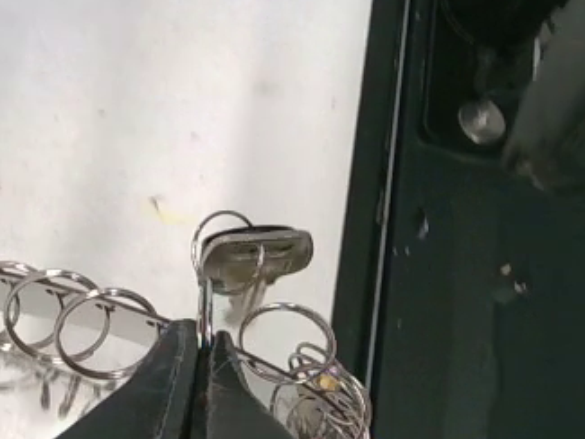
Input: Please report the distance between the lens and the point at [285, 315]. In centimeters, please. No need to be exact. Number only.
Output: 39
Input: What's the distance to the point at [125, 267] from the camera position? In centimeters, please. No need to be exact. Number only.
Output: 37
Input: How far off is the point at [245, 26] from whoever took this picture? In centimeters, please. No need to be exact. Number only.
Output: 44
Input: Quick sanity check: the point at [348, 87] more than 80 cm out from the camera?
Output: No
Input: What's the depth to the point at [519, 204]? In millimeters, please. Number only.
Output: 440
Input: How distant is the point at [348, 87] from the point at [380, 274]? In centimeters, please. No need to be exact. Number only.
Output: 12
